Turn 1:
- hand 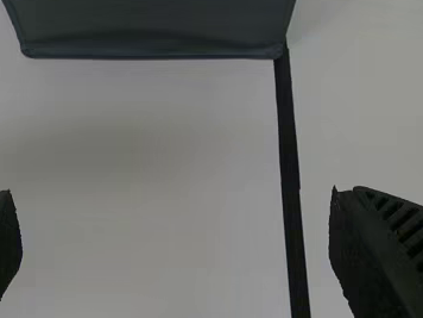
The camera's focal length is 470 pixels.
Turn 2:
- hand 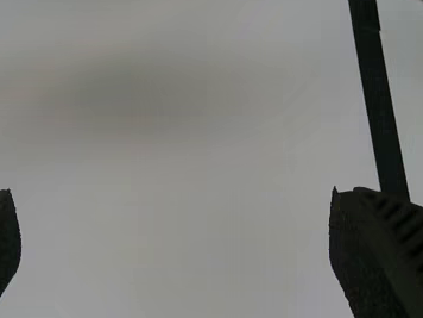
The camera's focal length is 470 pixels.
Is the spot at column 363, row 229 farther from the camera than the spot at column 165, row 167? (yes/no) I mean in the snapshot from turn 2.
no
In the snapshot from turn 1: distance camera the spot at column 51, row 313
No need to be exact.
0.41 m
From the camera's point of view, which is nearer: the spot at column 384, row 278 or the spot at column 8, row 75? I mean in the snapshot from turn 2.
the spot at column 384, row 278
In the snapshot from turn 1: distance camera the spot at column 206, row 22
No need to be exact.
0.49 m
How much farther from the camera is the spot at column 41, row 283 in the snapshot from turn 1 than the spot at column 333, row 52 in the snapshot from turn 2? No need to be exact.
0.09 m
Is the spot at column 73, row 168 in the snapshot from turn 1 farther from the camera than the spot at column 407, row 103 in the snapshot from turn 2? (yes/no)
yes
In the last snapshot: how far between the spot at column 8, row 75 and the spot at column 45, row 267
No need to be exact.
0.14 m
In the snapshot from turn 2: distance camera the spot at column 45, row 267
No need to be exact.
0.30 m
